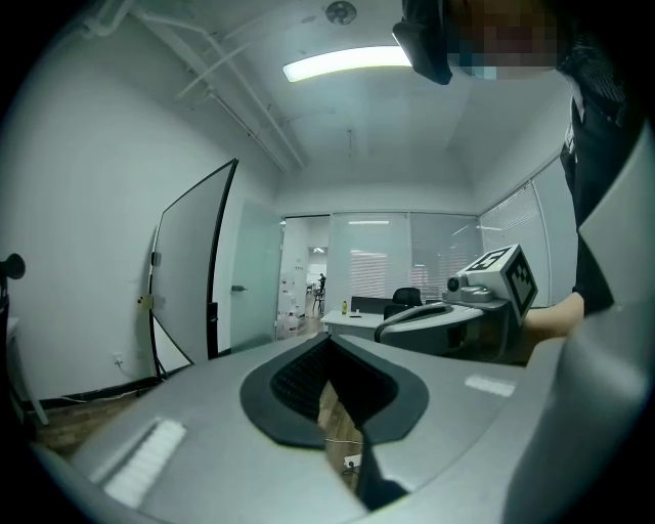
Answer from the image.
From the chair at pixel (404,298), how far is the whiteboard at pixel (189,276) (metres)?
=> 1.73
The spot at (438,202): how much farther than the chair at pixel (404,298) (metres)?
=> 0.68
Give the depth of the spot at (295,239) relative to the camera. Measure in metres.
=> 3.03
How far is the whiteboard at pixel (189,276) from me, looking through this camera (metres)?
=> 0.54
